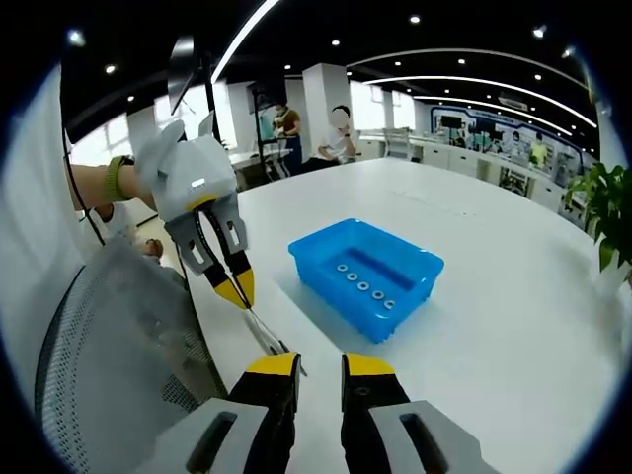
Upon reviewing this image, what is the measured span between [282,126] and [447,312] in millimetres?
2625

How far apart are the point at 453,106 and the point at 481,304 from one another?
22.647 feet

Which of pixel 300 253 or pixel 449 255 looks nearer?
pixel 300 253

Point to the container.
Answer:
[406,285]

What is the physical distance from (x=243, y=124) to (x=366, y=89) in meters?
3.218

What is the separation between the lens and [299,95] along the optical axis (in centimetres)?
366.2

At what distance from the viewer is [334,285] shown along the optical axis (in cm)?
21.6

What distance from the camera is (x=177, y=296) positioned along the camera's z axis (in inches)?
10.22

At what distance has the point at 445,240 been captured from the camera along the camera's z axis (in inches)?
13.48

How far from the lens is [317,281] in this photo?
0.819ft

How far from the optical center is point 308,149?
4.033m

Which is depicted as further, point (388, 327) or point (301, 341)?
point (301, 341)

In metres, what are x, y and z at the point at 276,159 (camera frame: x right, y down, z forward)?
(-0.472, -1.018, 2.108)

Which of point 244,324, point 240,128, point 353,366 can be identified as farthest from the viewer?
point 240,128

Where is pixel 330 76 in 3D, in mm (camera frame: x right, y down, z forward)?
(204, -3139, 2752)

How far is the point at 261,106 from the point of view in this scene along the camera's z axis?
155.2 centimetres

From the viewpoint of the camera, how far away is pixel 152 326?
0.191 metres

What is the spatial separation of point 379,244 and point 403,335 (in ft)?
0.440
